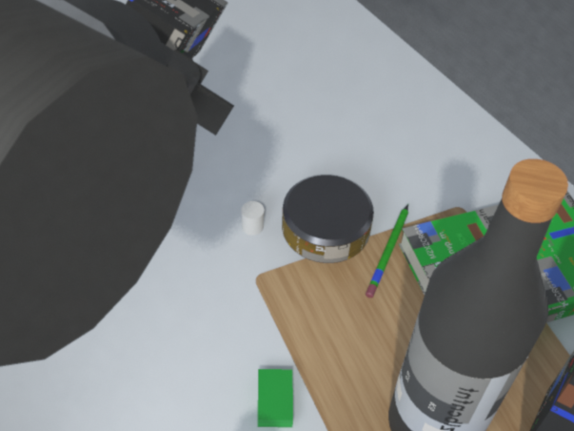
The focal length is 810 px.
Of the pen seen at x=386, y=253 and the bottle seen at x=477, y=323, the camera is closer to the bottle.
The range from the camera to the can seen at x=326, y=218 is 29 inches.
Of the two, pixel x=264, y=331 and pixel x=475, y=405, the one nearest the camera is pixel x=475, y=405.
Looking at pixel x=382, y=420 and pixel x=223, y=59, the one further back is pixel x=223, y=59.
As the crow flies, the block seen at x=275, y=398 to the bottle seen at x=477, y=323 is 9 inches.
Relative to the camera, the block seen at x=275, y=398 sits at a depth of 26 inches.
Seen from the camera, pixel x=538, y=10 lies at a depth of 80 inches.
